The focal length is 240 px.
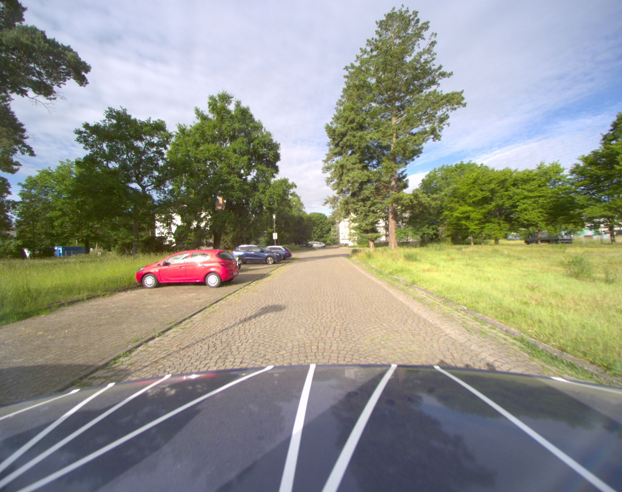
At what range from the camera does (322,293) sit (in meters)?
8.04

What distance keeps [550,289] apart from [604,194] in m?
21.8

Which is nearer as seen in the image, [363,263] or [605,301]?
[605,301]

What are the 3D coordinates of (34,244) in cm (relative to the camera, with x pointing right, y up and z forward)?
(-4209, 29, 3716)

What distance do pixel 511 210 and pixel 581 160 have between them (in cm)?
847

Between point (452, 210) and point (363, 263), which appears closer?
point (363, 263)

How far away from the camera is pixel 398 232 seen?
30184 millimetres

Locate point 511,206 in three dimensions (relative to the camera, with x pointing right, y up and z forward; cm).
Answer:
(2702, 539, 3221)

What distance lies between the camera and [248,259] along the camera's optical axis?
19626mm

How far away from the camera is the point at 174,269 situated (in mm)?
9329

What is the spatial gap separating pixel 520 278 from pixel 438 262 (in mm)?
6032

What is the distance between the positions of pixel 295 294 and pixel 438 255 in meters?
15.3

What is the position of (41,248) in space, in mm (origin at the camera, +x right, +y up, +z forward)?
(-41434, -373, 37513)

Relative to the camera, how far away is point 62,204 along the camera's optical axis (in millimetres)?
38194

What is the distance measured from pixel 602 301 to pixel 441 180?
1980 inches

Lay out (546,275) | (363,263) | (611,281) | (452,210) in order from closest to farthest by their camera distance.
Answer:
1. (611,281)
2. (546,275)
3. (363,263)
4. (452,210)

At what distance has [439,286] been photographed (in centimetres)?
748

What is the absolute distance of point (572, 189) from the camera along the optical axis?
22.6m

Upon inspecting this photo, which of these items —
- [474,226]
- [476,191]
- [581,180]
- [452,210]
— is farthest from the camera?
[452,210]

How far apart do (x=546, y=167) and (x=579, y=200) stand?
9332 mm

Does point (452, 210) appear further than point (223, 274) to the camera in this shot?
Yes

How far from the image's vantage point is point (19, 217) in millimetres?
37421

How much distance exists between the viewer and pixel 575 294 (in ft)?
20.0
